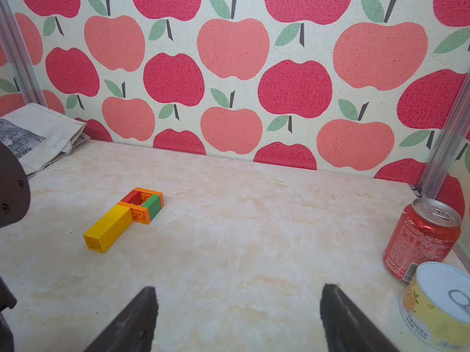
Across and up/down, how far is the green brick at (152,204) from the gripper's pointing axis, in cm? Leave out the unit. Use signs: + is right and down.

(-17.0, 16.9)

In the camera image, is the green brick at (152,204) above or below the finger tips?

above

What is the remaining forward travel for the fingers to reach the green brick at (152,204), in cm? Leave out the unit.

31.0

